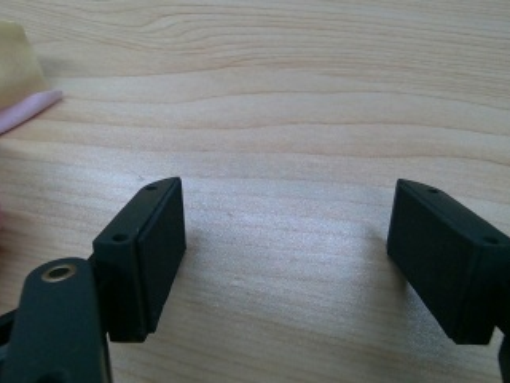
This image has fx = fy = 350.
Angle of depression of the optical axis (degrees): 61 degrees
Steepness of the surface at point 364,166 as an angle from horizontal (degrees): 0 degrees
